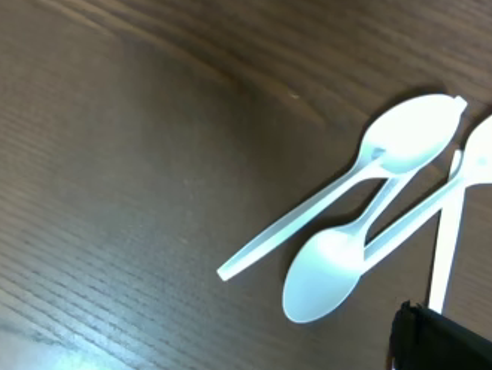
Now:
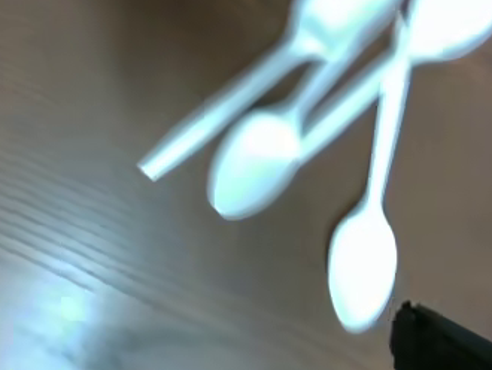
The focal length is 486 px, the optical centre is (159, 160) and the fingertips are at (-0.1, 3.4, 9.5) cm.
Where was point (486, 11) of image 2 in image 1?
out of view
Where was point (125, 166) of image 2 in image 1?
[202, 268]
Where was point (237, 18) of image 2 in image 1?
[312, 142]
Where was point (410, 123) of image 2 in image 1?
[468, 242]
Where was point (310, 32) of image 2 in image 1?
[379, 161]
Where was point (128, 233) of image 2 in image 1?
[199, 331]
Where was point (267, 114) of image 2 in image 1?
[337, 229]
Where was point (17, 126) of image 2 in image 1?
[105, 224]
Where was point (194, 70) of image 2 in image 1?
[270, 185]
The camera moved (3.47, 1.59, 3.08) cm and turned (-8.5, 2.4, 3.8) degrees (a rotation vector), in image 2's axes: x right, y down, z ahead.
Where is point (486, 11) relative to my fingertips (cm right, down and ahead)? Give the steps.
Match in image 1: out of view, so can't triangulate
Estimated depth ~ 25.5 cm
Right of the camera ~ 17.4 cm
Down from the camera ~ -7.9 cm
From the fingertips = (right, down, depth) - fingertips = (17.4, -7.9, 25.5) - (-0.1, 3.4, 9.5) = (17.5, -11.3, 16.0) cm
Would the fingertips close on that exact spot? no
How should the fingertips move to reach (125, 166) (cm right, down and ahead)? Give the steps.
Match in image 1: (202, 268)
Lens distortion: small
Without the rotation = (202, 268) rotated by (8.5, -2.4, -3.8) degrees = (185, 192)
Disparity in x = 185 - 125 = 60 px
Pixels from centre = 185 - 159 = 26 px
Depth = (focal length * move right - pixels from centre * move ahead) / disparity = (486 * 3.47 - 26 * 3.08) / 60 = (1686.42 - 80.08) / 60 = 1606.34 / 60 = 26.8 cm
Right of the camera = (x - centre x) * depth / focal length = (125 - 159) * 26.8 / 486 = -1.9 cm
Down from the camera = (y - centre y) * depth / focal length = (166 - 160) * 26.8 / 486 = 0.3 cm
From the fingertips = (right, down, depth) - fingertips = (-1.9, 0.3, 26.8) - (-0.1, 3.4, 9.5) = (-1.8, -3.1, 17.3) cm
Would the fingertips close on that exact spot? no
